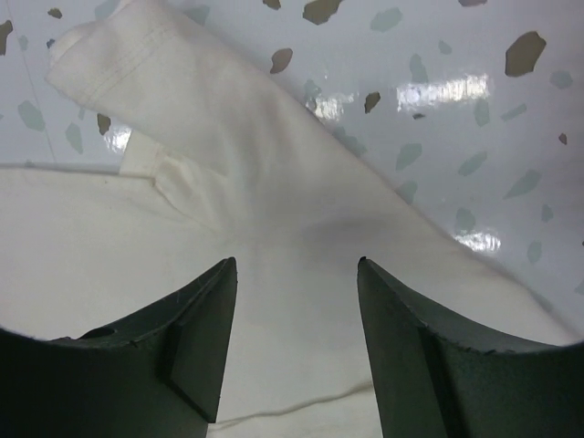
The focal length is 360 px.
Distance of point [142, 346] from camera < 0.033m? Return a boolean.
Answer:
false
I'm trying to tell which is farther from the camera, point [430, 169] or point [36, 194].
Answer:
point [36, 194]
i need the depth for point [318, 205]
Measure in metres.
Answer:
~0.187m
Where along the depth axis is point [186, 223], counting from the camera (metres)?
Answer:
~0.206m
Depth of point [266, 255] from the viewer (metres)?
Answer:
~0.202m
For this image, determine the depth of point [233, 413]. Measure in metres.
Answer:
~0.240m
